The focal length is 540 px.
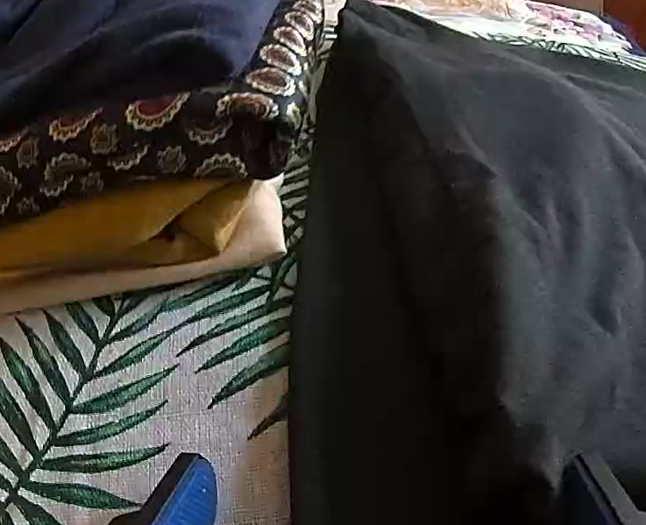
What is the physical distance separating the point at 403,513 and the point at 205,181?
0.090 metres

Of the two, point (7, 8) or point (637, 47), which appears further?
point (637, 47)

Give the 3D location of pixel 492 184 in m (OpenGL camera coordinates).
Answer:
(0.050, 0.024, -0.156)

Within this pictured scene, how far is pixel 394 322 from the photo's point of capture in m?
0.139

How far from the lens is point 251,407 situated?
126 mm

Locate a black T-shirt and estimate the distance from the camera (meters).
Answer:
[620,227], 0.163 meters

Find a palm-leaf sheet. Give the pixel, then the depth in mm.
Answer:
(67,420), 124 mm

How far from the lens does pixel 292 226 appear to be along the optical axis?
17.1 cm

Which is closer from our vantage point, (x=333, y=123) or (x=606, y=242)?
(x=606, y=242)

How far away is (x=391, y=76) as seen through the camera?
205 mm

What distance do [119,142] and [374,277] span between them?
0.077 m

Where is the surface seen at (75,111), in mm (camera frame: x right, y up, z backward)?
(-62, 39, -122)

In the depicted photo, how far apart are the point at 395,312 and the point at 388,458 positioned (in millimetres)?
41

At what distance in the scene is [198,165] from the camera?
5.04 inches

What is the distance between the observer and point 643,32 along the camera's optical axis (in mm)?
1584

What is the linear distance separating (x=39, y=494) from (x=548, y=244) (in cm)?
15.2

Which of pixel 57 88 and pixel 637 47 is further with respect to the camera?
pixel 637 47

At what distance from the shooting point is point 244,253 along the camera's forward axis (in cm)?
15.0

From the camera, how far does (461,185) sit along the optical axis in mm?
158
